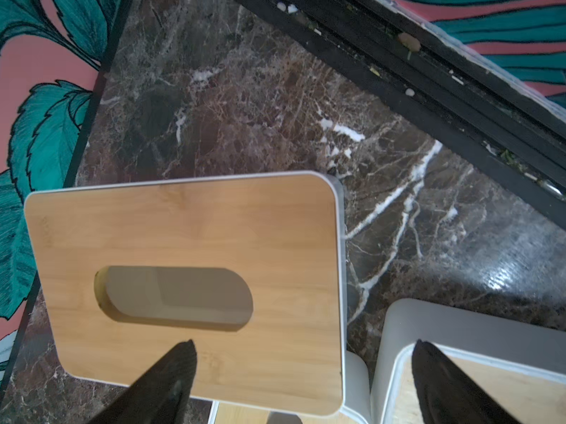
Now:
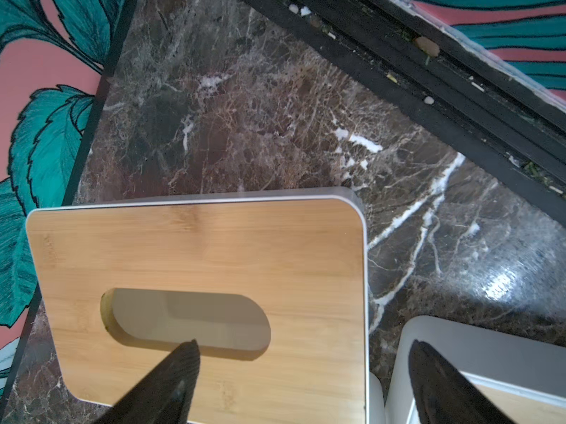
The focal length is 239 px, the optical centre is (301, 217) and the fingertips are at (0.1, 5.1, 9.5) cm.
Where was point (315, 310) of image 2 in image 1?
[293, 281]
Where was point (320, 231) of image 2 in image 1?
[297, 205]
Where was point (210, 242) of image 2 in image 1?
[196, 219]
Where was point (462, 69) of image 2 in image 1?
[442, 63]
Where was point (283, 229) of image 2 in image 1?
[264, 204]
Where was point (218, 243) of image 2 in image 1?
[205, 219]
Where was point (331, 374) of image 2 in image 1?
[309, 342]
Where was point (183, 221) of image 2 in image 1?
[171, 199]
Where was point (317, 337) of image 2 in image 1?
[295, 306]
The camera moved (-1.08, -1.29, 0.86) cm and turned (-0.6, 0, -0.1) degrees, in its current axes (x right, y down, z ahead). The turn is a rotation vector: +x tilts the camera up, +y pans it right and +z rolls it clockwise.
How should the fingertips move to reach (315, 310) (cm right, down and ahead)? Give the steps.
Same point in image 1: (293, 281)
Lens distortion: small
With the camera's turn undone = (293, 281) rotated by (0.6, 0, 0.1) degrees = (293, 278)
Parallax in y = 278 − 310 = -32 px
Pixels from centre = 278 − 217 = 61 px
Depth = (focal length × move down − pixels from centre × move ahead) / parallax = (239 × (-1.29) − 61 × 0.86) / (-32) = (-308.31 − 52.46) / (-32) = -360.77 / (-32) = 11.3 cm
Right of the camera ≈ 0.7 cm
Down from the camera ≈ 4.1 cm
From the fingertips = (right, down, depth) − fingertips = (0.7, 4.1, 11.3) − (0.1, 5.1, 9.5) = (0.6, -1.0, 1.8) cm
If I closed now, would that point be between the fingertips? no
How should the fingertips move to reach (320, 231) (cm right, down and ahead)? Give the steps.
Same point in image 1: (297, 205)
Lens distortion: small, but non-square pixels can throw off triangulation
Depth by eye ≈ 11.1 cm
Right of the camera = (x − centre x) × depth / focal length = (320 − 301) × 11.1 / 239 = 0.9 cm
Down from the camera = (y − centre y) × depth / focal length = (231 − 217) × 11.1 / 239 = 0.7 cm
From the fingertips = (right, down, depth) − fingertips = (0.9, 0.7, 11.1) − (0.1, 5.1, 9.5) = (0.8, -4.4, 1.6) cm
If I closed now, would that point be between the fingertips? no
